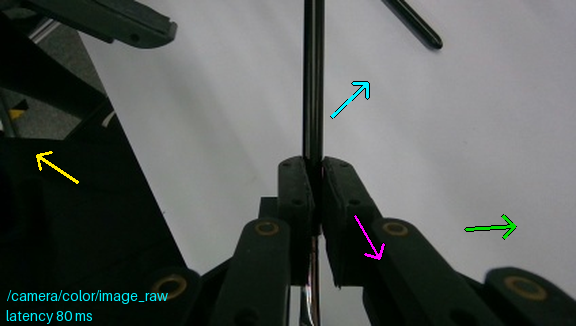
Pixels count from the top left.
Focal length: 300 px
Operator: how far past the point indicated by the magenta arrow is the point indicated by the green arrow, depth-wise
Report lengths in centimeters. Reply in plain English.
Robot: 10.1 cm, approximately.
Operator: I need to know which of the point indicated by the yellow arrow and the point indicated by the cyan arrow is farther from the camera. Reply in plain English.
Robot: Probably the point indicated by the yellow arrow.
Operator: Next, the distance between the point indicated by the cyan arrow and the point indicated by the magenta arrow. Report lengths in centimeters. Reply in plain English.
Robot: Roughly 15.0 cm.
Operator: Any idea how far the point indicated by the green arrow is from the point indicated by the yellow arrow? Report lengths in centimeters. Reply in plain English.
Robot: Roughly 36.3 cm.
